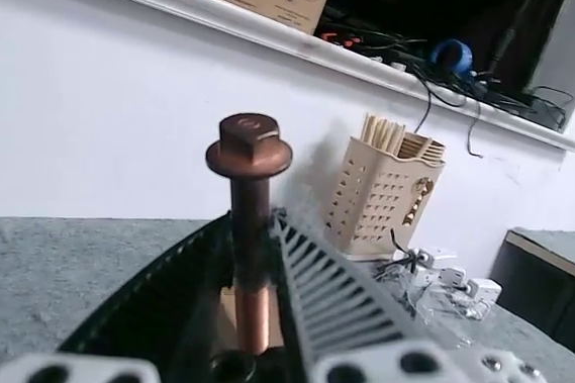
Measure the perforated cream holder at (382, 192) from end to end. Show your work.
True span ~ 15.1 cm
Endpoints: (362, 257), (395, 156)
Span in the image = sqrt((395 - 362)**2 + (257 - 156)**2) = 106 px
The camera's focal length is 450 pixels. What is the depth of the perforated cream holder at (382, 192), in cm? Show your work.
Depth = focal length * true span / span in the image = 450 * 15.1 / 106 = 64.1 cm
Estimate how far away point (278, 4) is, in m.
0.58
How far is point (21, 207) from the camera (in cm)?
46.1
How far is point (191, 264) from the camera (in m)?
0.11
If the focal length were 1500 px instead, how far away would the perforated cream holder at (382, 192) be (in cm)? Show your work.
Depth = focal length * true span / span in the image = 1500 * 15.1 / 106 = 213.7 cm
